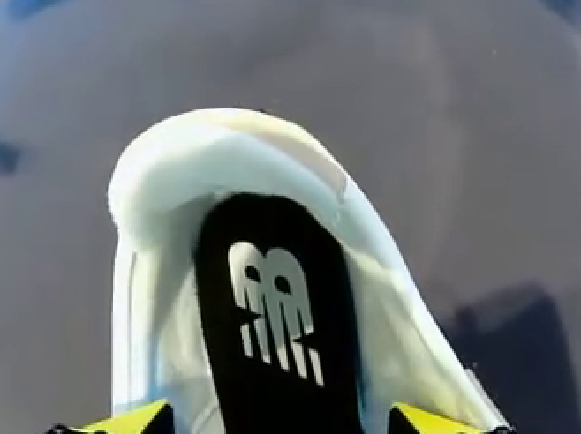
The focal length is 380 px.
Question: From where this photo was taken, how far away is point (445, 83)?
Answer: 8.0 inches

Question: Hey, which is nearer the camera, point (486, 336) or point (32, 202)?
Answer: Point (486, 336)

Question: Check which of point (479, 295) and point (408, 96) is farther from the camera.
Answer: Point (408, 96)

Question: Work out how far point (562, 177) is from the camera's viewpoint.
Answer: 7.2 inches

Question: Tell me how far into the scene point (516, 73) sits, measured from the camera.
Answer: 8.0 inches

